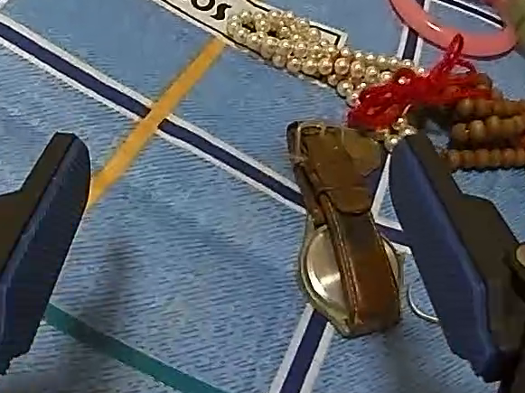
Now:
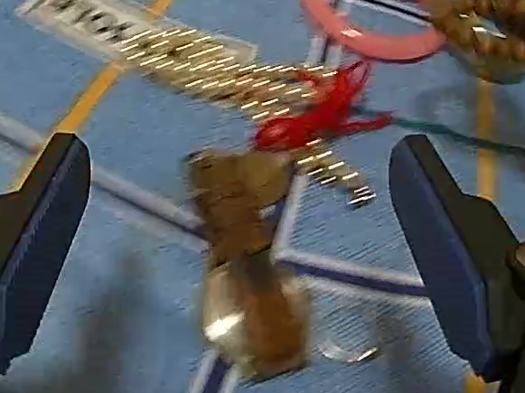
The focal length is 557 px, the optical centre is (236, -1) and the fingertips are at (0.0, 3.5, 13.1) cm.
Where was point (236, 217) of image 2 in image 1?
[335, 182]
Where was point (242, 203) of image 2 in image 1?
[341, 171]
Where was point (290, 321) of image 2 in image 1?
[384, 282]
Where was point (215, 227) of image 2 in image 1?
[315, 191]
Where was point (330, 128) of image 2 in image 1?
[418, 112]
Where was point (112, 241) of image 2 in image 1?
[217, 201]
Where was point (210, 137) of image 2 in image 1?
[310, 112]
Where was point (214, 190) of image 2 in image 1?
[314, 158]
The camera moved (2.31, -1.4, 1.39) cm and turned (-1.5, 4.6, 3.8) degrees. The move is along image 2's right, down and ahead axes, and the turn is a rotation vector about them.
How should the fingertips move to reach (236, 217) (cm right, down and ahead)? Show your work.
In image 1: (335, 182)
Lens distortion: too large to triangulate
Depth by eye ≈ 16.4 cm
Right of the camera ≈ 0.0 cm
Down from the camera ≈ 6.8 cm
Offset = (right, down, depth) - fingertips = (0.0, 6.8, 16.4) - (0.0, 3.5, 13.1) = (0.0, 3.3, 3.3) cm
Between the fingers? no
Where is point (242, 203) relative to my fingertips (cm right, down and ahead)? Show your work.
In image 1: (341, 171)
Lens distortion: too large to triangulate
Depth by eye ≈ 16.9 cm
Right of the camera ≈ 0.2 cm
Down from the camera ≈ 6.5 cm
Offset = (right, down, depth) - fingertips = (0.2, 6.5, 16.9) - (0.0, 3.5, 13.1) = (0.2, 3.0, 3.8) cm
Between the fingers? no
